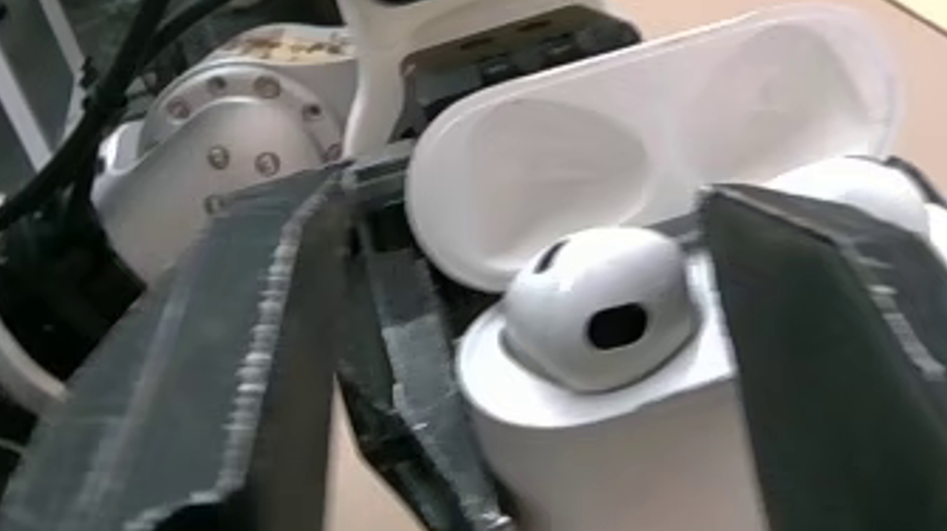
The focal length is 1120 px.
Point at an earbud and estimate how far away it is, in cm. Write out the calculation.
Location: (603, 309)
Edge pixels: (505, 333), (687, 290)
Span in pixels = sqrt((687 - 505)^2 + (333 - 290)^2) = 187 px
Physical span ≈ 1.9 cm
Depth = focal length * physical span / span in pixels = 1120 * 1.9 / 187 = 11.4 cm
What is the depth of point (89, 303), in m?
0.277
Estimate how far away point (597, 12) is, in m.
0.194
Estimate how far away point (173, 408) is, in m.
0.062
